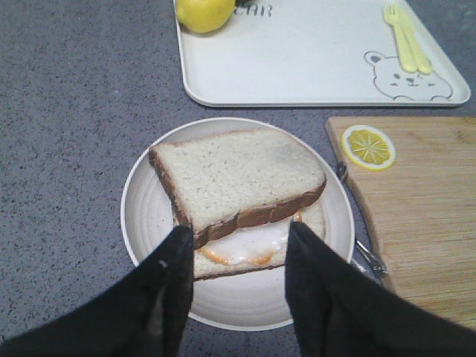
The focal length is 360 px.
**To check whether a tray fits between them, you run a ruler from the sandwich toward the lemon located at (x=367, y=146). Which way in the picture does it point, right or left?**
right

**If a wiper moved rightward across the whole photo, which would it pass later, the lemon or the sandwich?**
the lemon

